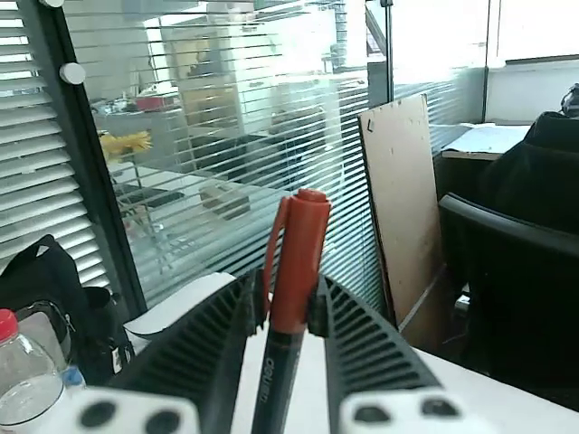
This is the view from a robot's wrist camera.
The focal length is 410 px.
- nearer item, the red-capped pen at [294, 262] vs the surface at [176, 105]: the red-capped pen at [294, 262]
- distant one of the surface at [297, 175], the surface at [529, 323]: the surface at [297, 175]
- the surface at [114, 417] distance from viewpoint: 7.2 centimeters
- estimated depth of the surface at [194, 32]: 76.5 centimeters
